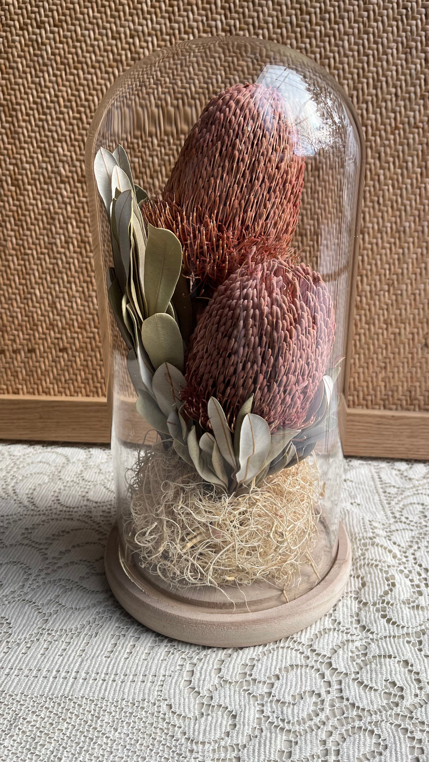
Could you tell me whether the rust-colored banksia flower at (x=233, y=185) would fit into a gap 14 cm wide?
Yes
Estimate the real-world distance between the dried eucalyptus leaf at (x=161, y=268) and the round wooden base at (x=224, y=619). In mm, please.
From the dried eucalyptus leaf at (x=161, y=268) to the round wooden base at (x=224, y=619) it is 166 mm.
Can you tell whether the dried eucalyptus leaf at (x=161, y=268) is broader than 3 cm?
No
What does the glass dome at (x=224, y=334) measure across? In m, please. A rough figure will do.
The glass dome at (x=224, y=334) is approximately 0.12 m in width.
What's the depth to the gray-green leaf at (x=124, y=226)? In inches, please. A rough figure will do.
The estimated depth of the gray-green leaf at (x=124, y=226) from the camera is 16 in.
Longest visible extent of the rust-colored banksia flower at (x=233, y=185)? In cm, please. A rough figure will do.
In the real world, the longest dimension of the rust-colored banksia flower at (x=233, y=185) is about 9 cm.
